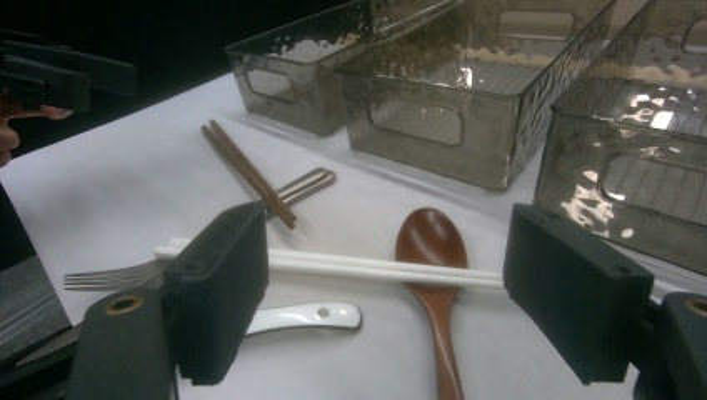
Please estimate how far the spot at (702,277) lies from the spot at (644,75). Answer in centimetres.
Roughly 26.5 centimetres in a straight line.

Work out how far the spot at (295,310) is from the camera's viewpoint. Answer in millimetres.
195 millimetres, roughly.

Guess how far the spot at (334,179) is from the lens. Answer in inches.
Approximately 12.0 inches.

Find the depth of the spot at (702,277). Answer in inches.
Looks like 7.5 inches.

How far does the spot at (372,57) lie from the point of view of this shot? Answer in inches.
About 13.2 inches from the camera.

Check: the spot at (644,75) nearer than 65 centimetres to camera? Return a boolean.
true

